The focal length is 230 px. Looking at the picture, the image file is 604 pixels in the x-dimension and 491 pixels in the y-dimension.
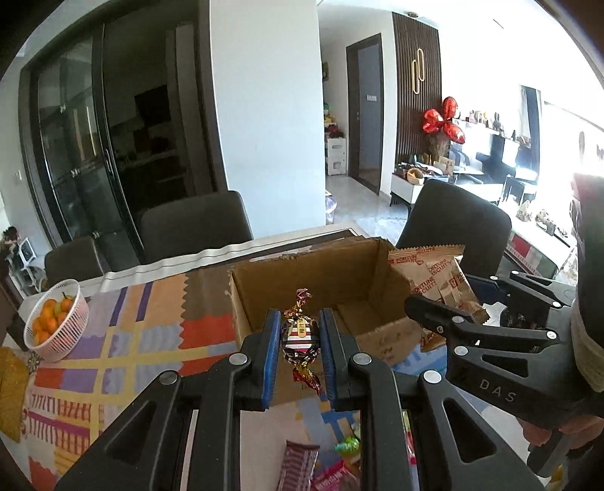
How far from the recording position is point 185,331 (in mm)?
397

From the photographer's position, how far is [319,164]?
4.447ft

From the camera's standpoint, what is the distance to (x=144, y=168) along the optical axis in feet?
8.548

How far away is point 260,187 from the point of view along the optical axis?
1.328m

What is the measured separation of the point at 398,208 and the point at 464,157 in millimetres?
1895

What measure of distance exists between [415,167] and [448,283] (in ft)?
7.919

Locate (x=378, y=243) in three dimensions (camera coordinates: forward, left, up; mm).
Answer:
(343, -122, 21)

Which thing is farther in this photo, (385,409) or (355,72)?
(355,72)

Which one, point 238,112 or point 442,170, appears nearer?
point 238,112

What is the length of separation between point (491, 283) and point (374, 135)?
3.441m

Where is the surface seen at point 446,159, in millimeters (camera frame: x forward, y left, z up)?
(2088, -1678, 1115)

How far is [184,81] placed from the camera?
3.151ft

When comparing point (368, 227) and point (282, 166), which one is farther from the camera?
point (368, 227)

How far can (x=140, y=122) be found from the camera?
241.0 centimetres

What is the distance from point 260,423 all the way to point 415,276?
0.926ft

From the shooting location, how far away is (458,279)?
0.132m

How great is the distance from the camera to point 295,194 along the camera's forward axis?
142.3 centimetres

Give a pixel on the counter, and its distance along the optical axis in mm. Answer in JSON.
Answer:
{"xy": [125, 340], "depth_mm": 366}
